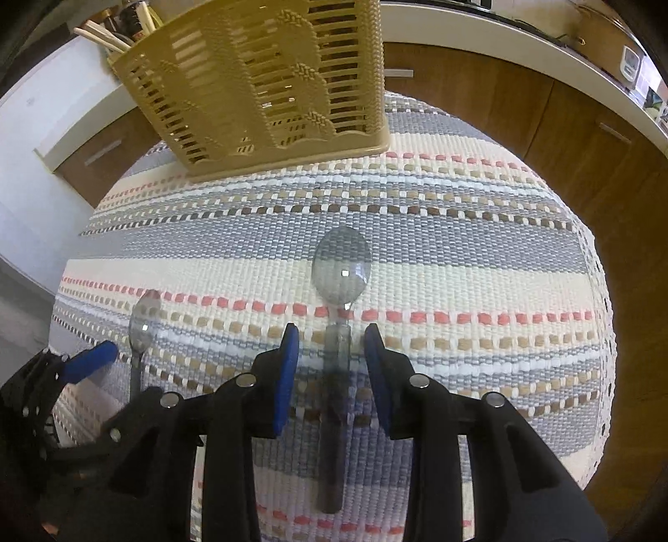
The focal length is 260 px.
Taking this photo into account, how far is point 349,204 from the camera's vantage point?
0.165 meters

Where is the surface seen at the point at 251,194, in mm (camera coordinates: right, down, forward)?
(-62, -59, 184)

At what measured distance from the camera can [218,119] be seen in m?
0.146

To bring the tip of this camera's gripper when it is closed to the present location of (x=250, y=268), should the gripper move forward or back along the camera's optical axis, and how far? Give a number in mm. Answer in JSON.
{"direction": "forward", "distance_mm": 27}

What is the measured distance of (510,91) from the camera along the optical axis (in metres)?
0.226

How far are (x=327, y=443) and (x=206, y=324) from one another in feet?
0.329

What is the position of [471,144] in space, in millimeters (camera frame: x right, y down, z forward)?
(117, -108, 176)

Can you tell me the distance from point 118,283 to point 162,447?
7.97 inches

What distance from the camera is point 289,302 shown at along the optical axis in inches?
5.65

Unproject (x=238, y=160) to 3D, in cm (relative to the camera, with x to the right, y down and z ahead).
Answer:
(-7.7, -9.0, 18.5)

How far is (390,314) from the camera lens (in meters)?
0.132

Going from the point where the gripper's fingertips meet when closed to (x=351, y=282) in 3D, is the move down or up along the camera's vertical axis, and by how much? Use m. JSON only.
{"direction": "up", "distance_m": 0.030}

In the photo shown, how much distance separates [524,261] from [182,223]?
0.839 ft

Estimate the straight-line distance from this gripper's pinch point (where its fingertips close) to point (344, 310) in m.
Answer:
0.018

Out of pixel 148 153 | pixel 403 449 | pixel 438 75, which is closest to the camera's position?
pixel 403 449

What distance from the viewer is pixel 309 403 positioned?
0.119 m

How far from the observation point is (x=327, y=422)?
114mm

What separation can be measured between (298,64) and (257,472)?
0.233 meters

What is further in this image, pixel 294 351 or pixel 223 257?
pixel 223 257

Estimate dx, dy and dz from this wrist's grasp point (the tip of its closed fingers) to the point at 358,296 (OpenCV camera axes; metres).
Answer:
(0.013, -0.023, 0.008)

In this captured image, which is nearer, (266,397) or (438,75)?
(266,397)

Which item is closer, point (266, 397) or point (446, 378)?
point (266, 397)

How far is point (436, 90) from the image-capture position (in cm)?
25.5

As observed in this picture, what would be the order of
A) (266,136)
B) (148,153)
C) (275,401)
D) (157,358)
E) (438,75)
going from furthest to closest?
(148,153)
(438,75)
(266,136)
(157,358)
(275,401)

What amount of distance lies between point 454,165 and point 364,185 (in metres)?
0.074

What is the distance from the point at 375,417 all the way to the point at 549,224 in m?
0.175

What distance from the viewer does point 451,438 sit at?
0.169 feet
